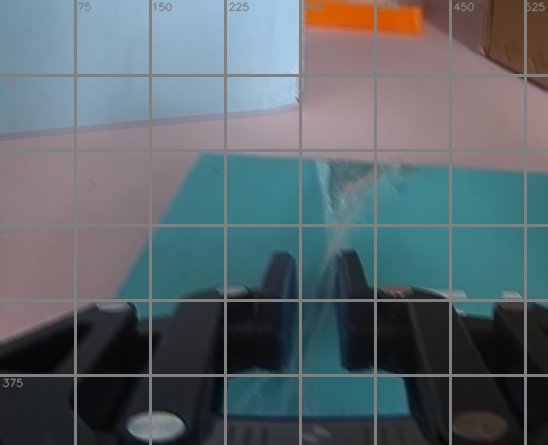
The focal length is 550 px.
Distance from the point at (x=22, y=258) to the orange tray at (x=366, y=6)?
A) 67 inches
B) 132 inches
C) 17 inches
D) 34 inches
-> C
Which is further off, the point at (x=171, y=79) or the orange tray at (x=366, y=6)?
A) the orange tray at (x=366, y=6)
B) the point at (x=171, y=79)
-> A
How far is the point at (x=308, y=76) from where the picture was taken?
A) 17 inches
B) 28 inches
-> A
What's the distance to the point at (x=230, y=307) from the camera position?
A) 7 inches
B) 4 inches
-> B
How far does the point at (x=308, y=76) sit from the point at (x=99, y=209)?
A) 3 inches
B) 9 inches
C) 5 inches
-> B
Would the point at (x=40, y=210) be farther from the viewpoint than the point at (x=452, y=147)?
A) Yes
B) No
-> B
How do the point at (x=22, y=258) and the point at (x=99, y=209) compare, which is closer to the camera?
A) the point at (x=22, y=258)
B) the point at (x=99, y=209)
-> A
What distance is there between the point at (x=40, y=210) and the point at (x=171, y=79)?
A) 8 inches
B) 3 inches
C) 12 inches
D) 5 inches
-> D
